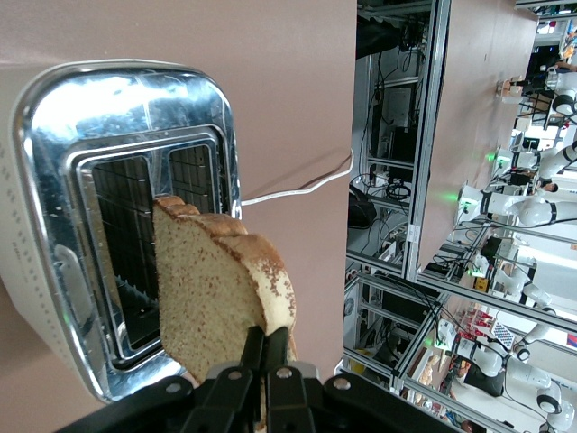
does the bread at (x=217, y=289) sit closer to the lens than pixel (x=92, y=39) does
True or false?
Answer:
true
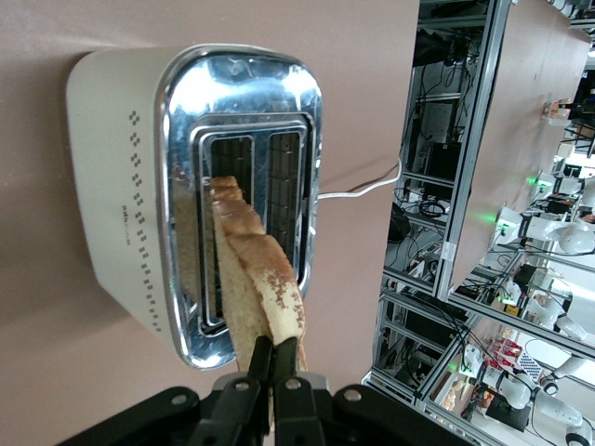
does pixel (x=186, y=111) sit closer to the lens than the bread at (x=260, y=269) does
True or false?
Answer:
false
